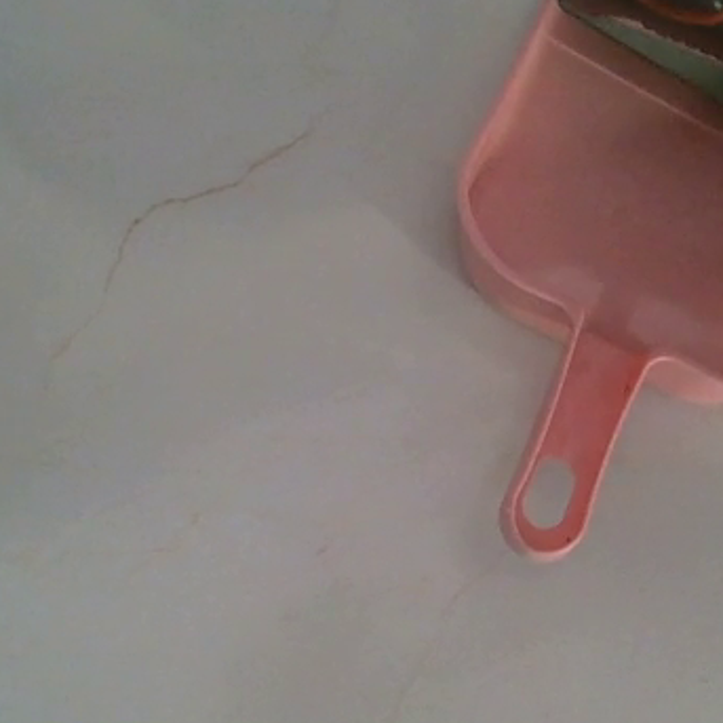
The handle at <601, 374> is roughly 0.02 m across.
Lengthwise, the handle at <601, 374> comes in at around 0.07 m.
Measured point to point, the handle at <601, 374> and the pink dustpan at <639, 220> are 0.07 m apart.
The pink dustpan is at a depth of 0.30 m.
